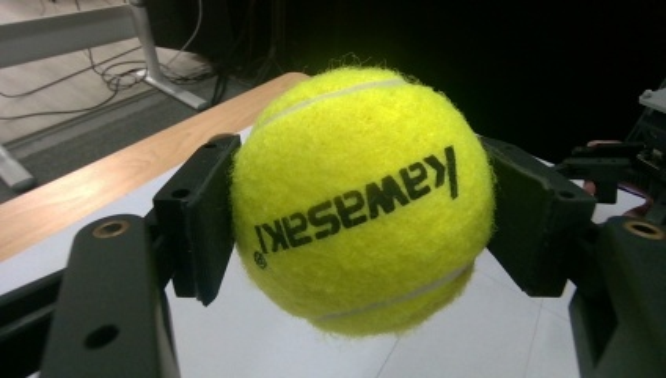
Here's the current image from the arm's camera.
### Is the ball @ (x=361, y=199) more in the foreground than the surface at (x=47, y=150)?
yep

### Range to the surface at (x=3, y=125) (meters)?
1.466 m

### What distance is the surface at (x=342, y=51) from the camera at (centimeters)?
142.2 cm

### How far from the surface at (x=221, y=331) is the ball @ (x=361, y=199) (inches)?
9.7 in

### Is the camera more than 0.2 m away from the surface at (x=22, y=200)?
yep

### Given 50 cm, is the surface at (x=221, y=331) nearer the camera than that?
yep

